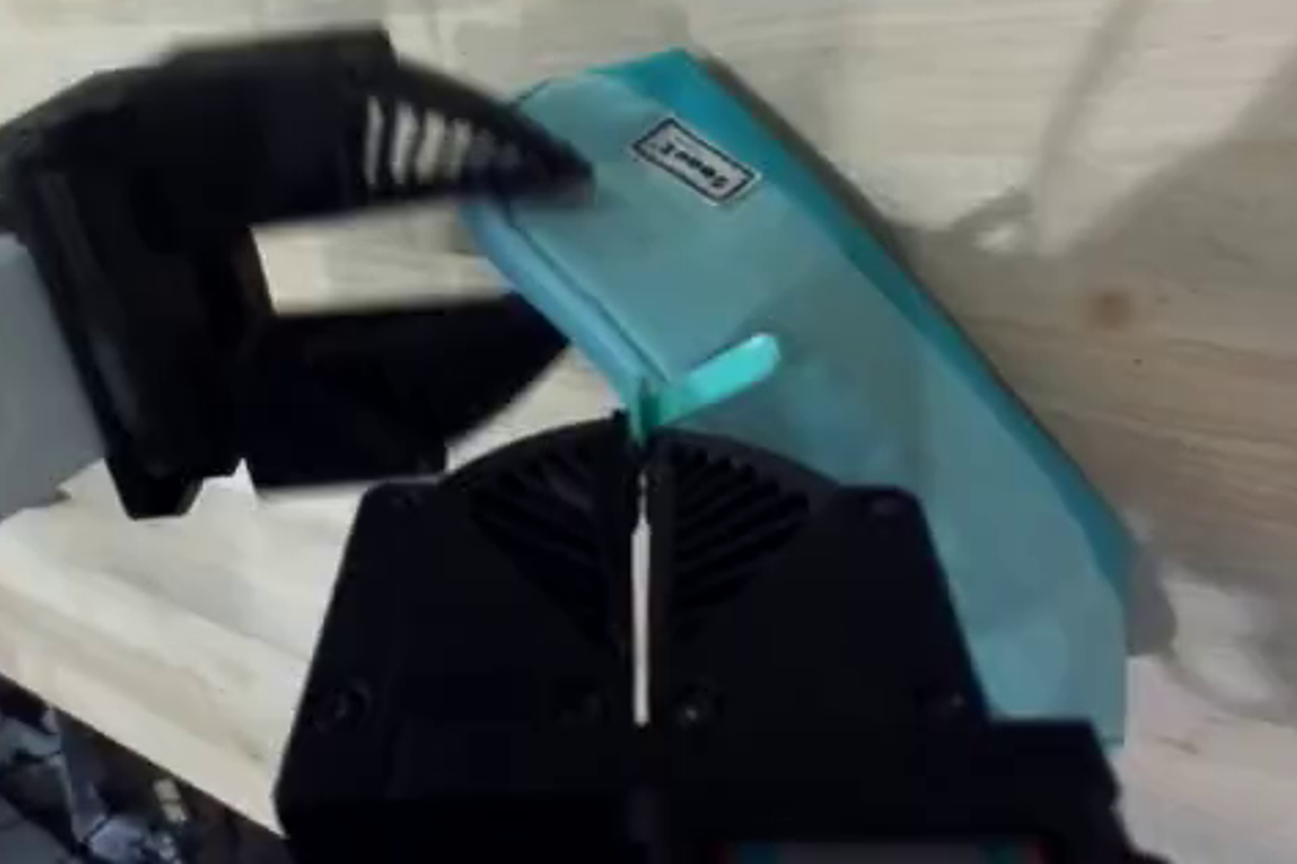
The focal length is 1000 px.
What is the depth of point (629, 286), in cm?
24.9
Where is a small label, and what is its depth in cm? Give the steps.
Pixel: (670, 146)
Endpoints: (648, 132), (741, 191)
Size in the image = √((741 - 648)² + (191 - 132)²) = 110 px
True size ≈ 3.2 cm
Depth = focal length × true size / size in the image = 1000 × 3.2 / 110 = 29.1 cm
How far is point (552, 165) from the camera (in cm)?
25.4
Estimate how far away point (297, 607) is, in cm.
51.8
